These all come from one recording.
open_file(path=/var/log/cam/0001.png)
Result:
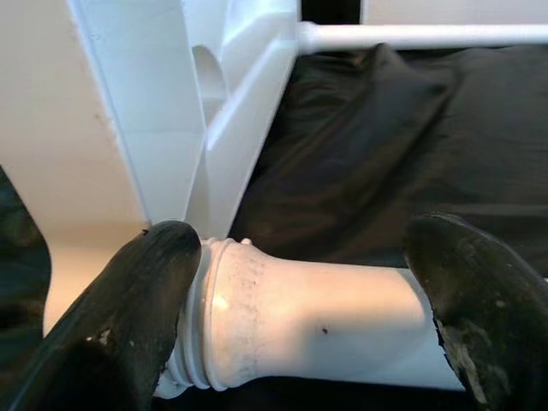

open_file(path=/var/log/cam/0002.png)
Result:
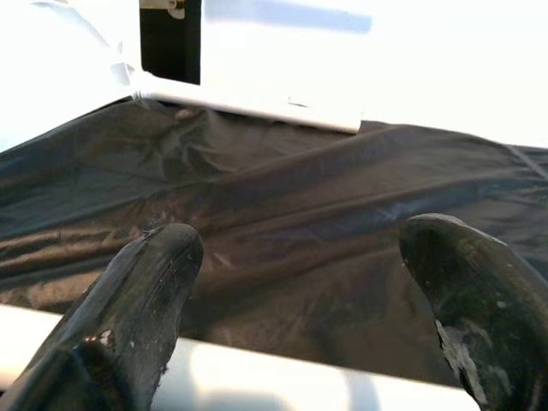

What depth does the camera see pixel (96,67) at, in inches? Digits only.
18.7
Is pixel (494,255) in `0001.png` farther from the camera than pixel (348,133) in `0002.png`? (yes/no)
No
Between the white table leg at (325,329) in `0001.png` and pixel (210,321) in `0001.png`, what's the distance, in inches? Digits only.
1.3
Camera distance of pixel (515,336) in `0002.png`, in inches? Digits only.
2.4
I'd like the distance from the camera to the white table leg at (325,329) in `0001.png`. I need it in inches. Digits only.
3.9
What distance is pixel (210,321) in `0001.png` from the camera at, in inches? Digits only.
3.6
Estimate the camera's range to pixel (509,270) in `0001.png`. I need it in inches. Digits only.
2.6
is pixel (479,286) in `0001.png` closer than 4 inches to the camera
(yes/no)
Yes
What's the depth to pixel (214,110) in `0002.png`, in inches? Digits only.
21.7
